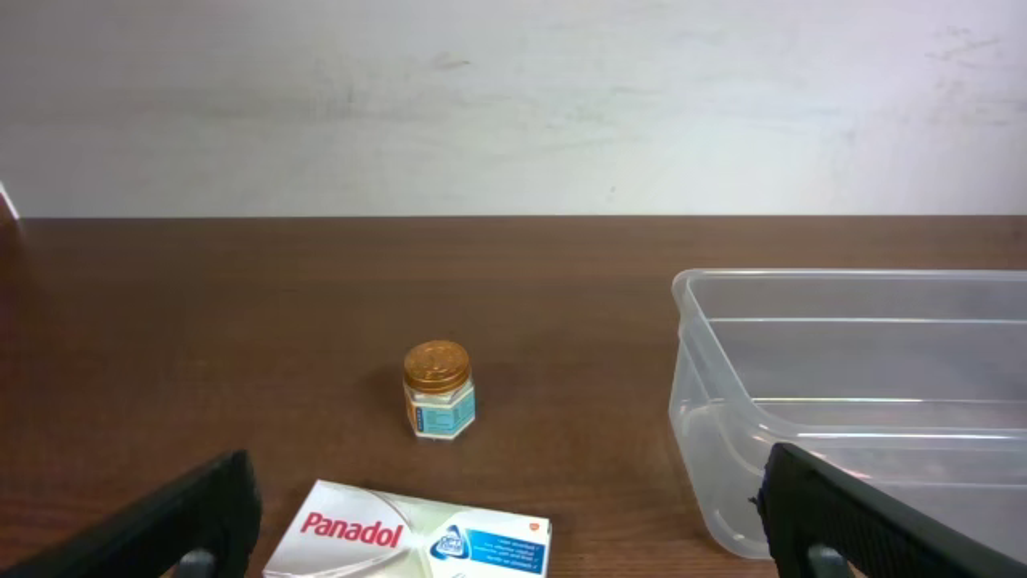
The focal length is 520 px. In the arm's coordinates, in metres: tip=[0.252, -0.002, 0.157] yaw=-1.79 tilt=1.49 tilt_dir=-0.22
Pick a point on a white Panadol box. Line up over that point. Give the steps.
White Panadol box: pixel (427, 535)
Going straight down, the gripper lands: below the image
Offset right in the image ≈ -0.037 m
Offset up in the image ≈ 0.083 m
Image right, in the arm's axes = (cos(yaw), sin(yaw)) = (cos(-1.79), sin(-1.79)) = (-0.217, -0.976)
Image up, in the arm's axes = (-sin(yaw), cos(yaw)) = (0.976, -0.217)
Move = offset right × image right + offset up × image up = -0.037 × (-0.217, -0.976) + 0.083 × (0.976, -0.217) = (0.089, 0.018) m
Goal = tip + move = (0.252, -0.002) + (0.089, 0.018) = (0.341, 0.016) m
Distance to move = √(0.089² + 0.018²) = 0.091 m
Lined up before the move (within 0.02 m)? 0.091 ≥ 0.02, so no
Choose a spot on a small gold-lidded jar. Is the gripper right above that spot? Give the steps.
Small gold-lidded jar: pixel (440, 390)
Going straight down, the gripper lands: below the image
Offset right in the image ≈ -0.040 m
Offset up in the image ≈ 0.166 m
Image right, in the arm's axes = (cos(yaw), sin(yaw)) = (cos(-1.79), sin(-1.79)) = (-0.217, -0.976)
Image up, in the arm's axes = (-sin(yaw), cos(yaw)) = (0.976, -0.217)
Move = offset right × image right + offset up × image up = -0.040 × (-0.217, -0.976) + 0.166 × (0.976, -0.217) = (0.171, 0.003) m
Goal = tip + move = (0.252, -0.002) + (0.171, 0.003) = (0.423, 0.001) m
Distance to move = √(0.171² + 0.003²) = 0.171 m
Lined up (within 0.02 m)? 0.171 ≥ 0.02, so no
